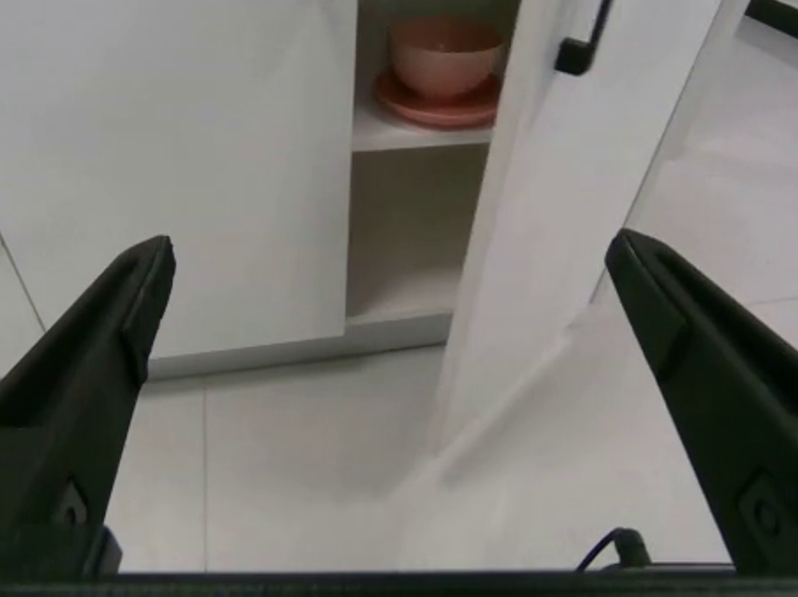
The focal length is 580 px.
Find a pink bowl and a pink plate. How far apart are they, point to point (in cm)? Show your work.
Pink bowl: pixel (444, 74), depth: about 68.1 cm
Pink plate: pixel (467, 111), depth: about 68.9 cm
Difference in the image plane: about 5.1 cm
Depth difference = 68.9 - 68.1 = 0.8 cm
Distance = sqrt(difference in the image plane^2 + depth difference^2) = sqrt(5.1^2 + 0.8^2) = 5.2 cm
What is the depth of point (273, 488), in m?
0.766
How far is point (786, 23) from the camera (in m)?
2.173
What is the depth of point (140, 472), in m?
0.773
